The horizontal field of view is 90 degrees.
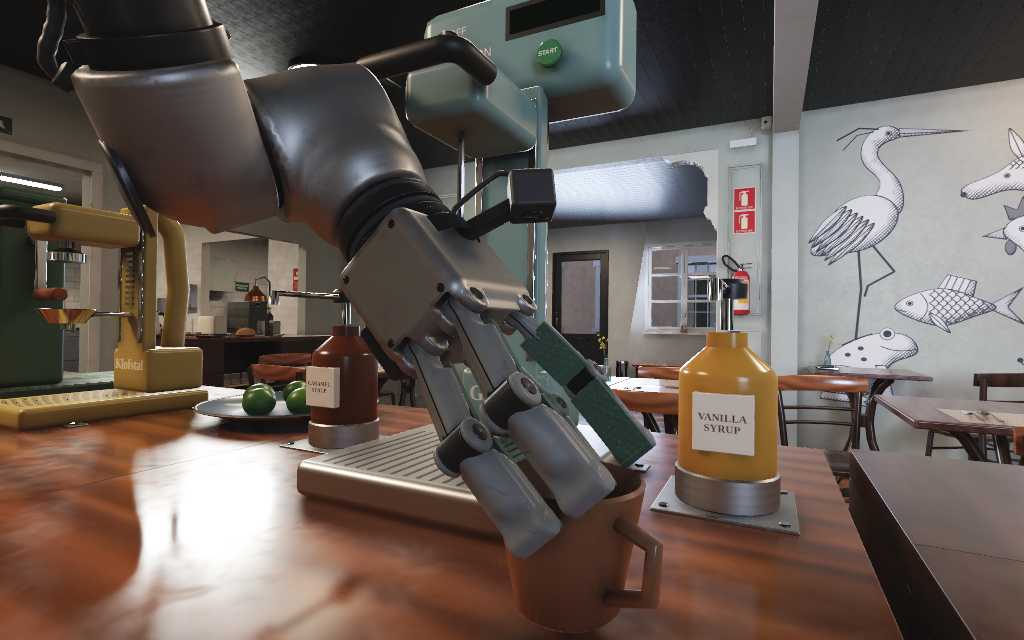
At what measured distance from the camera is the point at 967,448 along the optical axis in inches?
71.75

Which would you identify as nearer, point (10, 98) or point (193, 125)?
point (193, 125)

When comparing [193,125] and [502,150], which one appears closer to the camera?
[193,125]

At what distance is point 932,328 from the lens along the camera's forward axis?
3.604 m

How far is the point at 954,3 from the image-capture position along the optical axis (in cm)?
263.7

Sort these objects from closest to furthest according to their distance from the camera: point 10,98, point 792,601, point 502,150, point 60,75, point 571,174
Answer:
point 60,75 → point 792,601 → point 502,150 → point 10,98 → point 571,174

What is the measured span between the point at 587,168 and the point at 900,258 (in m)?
2.569

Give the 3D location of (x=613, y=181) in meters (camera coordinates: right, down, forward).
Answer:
(1.180, -1.610, 5.972)

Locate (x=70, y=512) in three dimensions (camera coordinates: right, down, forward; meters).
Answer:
(-0.334, 0.146, 0.389)

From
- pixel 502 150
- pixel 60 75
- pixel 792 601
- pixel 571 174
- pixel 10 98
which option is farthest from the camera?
pixel 571 174

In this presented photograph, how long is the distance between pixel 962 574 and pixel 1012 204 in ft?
14.648

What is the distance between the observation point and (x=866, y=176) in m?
3.788

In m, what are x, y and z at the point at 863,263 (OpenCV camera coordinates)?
(2.592, -0.417, 3.790)

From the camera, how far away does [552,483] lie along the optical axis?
19.8 centimetres

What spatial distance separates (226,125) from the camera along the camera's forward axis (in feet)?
0.811

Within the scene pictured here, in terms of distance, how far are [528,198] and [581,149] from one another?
15.787 feet

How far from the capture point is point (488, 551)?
331 millimetres

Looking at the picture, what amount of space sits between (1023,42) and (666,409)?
3322 millimetres

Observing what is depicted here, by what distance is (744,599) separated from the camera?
277mm

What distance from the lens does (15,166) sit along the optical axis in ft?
18.601

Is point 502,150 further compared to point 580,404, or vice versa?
point 502,150

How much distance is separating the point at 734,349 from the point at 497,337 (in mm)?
266

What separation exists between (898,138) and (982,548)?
441.9 centimetres
